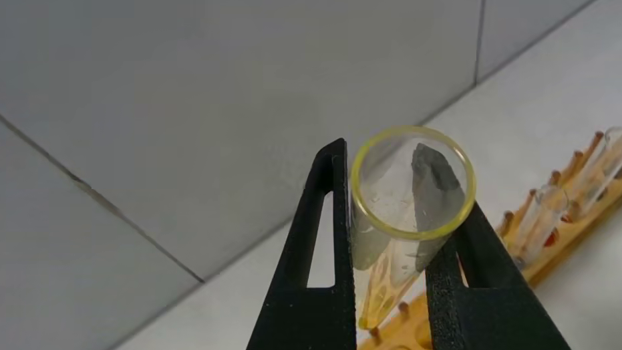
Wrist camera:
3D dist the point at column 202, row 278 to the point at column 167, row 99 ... 0.222 m.
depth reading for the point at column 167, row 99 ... 0.317 m.
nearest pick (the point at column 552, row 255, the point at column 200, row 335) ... The point at column 552, row 255.
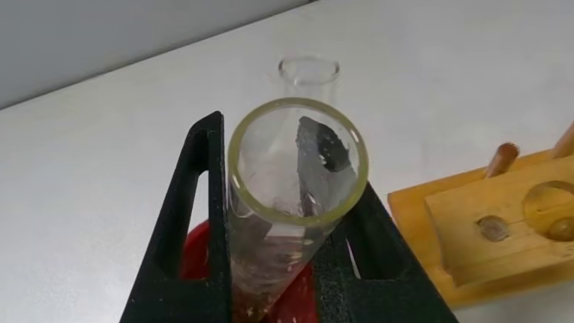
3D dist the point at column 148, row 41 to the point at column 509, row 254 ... 0.274 m.
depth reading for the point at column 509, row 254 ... 0.184 m.
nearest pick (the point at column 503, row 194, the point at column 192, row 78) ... The point at column 503, row 194.
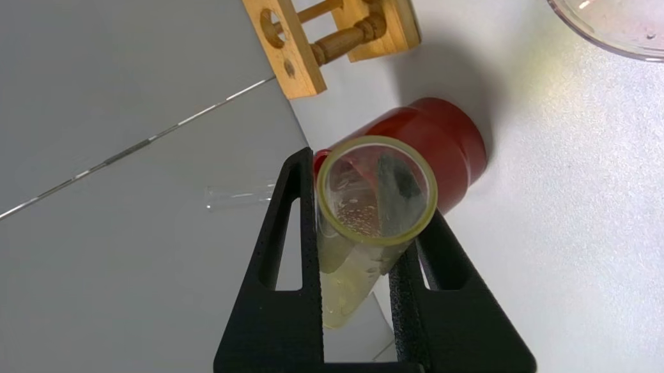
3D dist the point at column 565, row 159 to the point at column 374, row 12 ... 0.145 m.
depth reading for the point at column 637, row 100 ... 0.189 m.
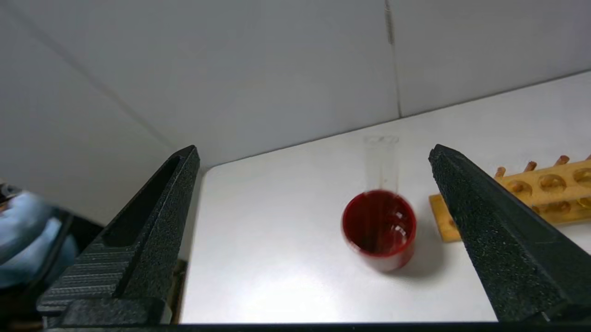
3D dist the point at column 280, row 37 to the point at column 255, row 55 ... 0.044 m.
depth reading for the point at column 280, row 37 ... 0.388 m.
